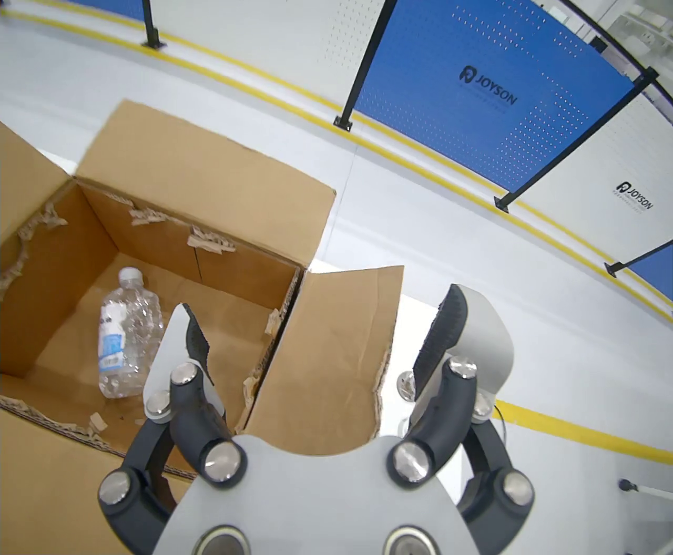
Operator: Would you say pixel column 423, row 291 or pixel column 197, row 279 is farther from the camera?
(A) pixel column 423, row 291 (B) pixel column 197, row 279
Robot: A
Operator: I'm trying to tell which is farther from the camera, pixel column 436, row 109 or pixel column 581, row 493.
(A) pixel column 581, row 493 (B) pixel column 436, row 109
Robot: B
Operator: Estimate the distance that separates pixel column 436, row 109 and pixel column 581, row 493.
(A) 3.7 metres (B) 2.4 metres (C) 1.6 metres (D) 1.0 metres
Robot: B
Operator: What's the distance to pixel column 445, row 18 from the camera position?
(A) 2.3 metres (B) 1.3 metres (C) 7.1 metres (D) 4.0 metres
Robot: B
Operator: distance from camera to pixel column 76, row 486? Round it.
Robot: 0.2 metres
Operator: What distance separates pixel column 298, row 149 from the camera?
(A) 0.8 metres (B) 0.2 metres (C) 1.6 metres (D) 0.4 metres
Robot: C
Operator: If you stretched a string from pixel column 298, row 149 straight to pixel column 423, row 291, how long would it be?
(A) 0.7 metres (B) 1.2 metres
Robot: B
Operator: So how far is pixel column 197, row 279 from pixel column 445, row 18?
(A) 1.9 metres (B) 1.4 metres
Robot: A
